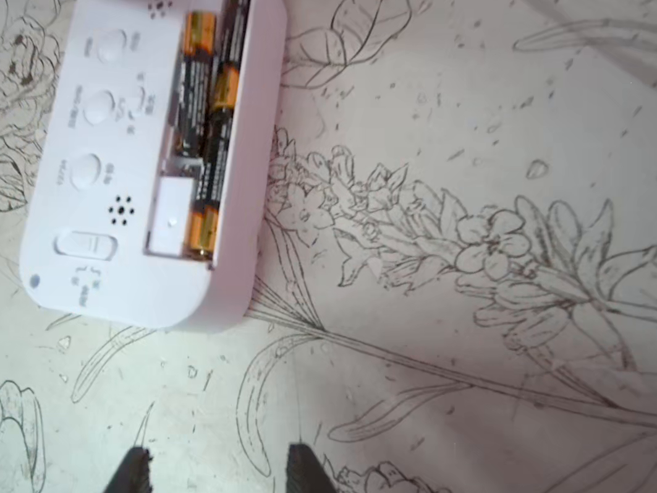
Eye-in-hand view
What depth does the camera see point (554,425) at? About 14.5cm
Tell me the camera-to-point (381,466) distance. About 14.6cm
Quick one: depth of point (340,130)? About 16.9cm
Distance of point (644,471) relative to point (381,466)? About 6.7cm
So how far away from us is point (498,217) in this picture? About 15.7cm
